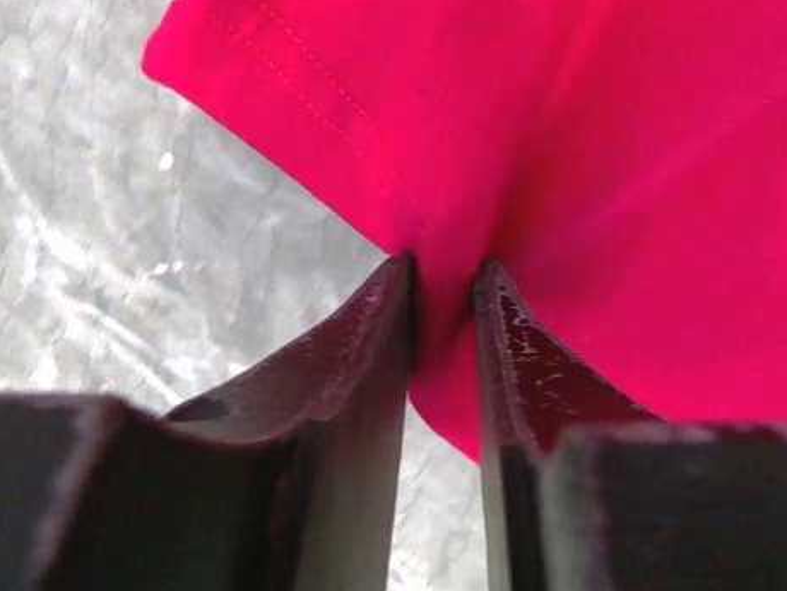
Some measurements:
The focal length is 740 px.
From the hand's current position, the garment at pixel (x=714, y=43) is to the right.
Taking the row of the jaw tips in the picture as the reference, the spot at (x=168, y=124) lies above it.
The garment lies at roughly 0.13 meters from the camera.
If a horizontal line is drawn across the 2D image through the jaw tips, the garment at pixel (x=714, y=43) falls above it.
